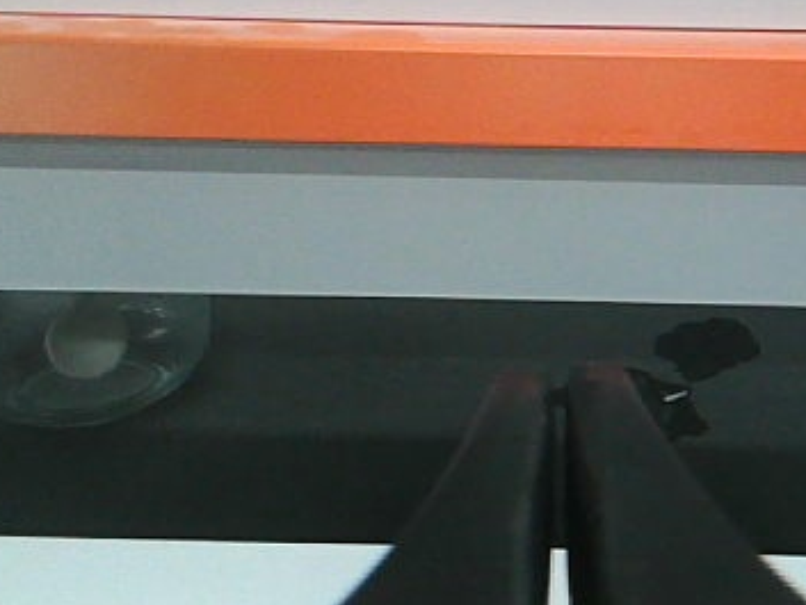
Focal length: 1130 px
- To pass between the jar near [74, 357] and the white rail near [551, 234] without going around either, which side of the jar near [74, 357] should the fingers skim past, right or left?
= right
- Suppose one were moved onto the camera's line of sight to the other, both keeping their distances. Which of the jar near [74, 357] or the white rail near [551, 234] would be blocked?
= the jar
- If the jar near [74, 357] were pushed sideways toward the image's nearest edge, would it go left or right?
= left
